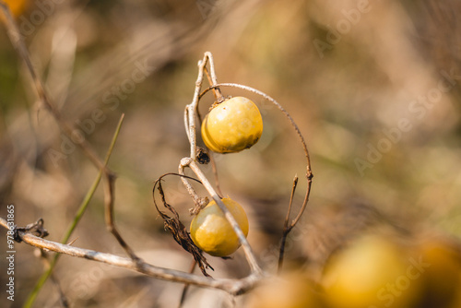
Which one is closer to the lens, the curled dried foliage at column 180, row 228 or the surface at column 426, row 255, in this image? curled dried foliage at column 180, row 228
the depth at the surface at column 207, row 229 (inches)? 5.2
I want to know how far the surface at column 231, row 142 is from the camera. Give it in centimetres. 14.1
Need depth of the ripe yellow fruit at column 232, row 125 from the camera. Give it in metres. 0.140
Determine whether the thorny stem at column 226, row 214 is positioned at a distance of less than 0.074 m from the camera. Nope
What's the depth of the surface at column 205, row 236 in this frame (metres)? 0.133
